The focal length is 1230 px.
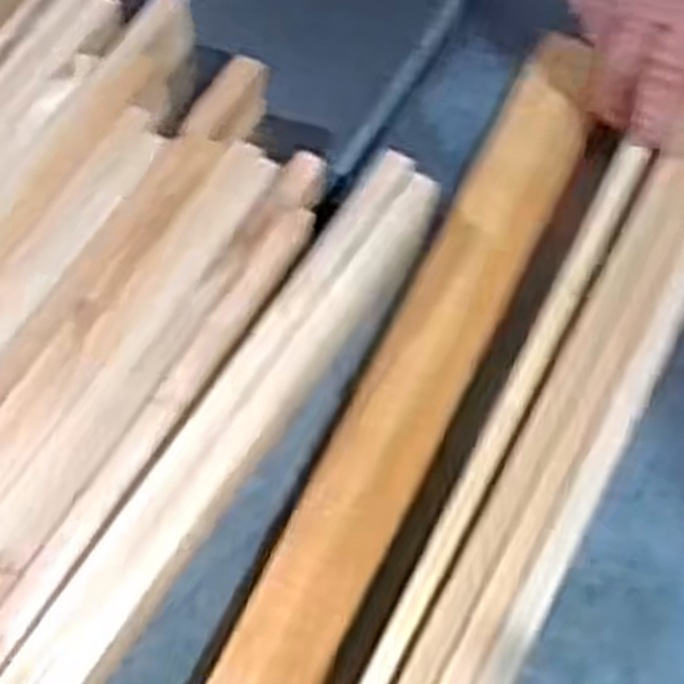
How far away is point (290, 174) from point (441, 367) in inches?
5.47

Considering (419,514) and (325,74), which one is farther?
(325,74)

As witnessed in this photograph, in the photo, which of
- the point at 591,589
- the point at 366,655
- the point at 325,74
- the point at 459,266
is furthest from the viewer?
the point at 325,74

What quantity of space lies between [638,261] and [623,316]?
0.037 m

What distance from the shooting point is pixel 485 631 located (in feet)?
1.892

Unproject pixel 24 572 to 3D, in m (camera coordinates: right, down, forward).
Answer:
(-0.150, 0.109, 0.576)

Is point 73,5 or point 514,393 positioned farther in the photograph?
point 73,5

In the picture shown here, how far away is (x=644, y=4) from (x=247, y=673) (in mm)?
433

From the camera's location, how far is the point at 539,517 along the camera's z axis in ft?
1.994

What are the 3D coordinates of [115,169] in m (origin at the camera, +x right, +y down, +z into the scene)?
(-0.129, -0.098, 0.695)

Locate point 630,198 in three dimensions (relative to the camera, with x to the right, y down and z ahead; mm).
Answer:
(163, -81, 710)

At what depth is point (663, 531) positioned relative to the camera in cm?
66.5

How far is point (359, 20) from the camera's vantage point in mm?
843

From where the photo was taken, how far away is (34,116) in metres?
0.711

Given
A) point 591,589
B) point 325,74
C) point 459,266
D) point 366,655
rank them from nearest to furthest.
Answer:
1. point 366,655
2. point 591,589
3. point 459,266
4. point 325,74

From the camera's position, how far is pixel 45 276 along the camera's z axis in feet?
2.174

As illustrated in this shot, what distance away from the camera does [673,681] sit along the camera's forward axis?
2.045 ft

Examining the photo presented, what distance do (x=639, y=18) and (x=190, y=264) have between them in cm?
28.9

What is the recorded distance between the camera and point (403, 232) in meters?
0.690

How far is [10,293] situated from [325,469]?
0.639ft

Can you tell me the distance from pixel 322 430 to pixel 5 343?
0.177m

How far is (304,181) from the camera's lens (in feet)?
2.290

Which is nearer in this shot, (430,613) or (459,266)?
(430,613)
